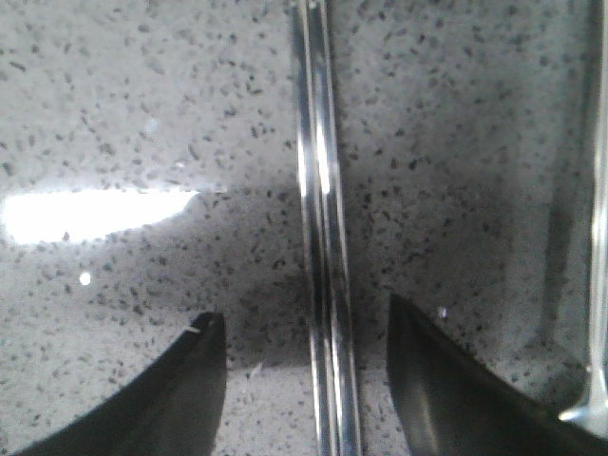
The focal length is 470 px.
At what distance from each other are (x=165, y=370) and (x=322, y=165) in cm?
6.1

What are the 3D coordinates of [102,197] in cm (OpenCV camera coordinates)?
(-5.0, -0.5, 11.9)

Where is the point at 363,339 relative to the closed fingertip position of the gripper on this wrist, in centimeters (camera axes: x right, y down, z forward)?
(1.5, 0.3, 1.6)

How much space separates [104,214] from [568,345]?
133 mm

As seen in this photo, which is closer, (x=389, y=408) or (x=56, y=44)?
(x=56, y=44)

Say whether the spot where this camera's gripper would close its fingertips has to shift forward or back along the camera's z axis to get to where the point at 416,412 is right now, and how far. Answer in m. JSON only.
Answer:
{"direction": "back", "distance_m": 0.022}

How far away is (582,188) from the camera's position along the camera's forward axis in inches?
4.87

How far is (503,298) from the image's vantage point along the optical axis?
0.430ft

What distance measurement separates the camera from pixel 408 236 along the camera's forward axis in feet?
0.411

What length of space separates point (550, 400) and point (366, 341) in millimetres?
59

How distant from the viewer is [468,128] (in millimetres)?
119

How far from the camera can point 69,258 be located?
0.402 ft

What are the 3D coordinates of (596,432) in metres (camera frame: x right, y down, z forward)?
(0.087, 0.064, 0.138)

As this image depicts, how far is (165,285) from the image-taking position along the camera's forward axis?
0.413 feet

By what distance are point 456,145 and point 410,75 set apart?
0.021 meters

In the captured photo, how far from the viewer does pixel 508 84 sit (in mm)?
116

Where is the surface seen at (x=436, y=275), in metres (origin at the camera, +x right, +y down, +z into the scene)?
(0.037, 0.016, 0.129)

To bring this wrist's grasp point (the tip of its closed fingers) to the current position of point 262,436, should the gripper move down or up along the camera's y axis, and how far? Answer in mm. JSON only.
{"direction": "down", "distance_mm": 33}

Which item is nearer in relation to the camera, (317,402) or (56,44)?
(56,44)

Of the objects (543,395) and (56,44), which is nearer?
(56,44)

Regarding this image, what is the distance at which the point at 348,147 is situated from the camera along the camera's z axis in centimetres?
11.9

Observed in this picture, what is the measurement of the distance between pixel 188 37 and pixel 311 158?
0.041m

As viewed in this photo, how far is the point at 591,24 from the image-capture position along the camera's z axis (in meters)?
0.113

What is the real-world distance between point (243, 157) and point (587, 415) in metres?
0.126

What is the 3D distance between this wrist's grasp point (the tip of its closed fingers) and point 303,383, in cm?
2.5
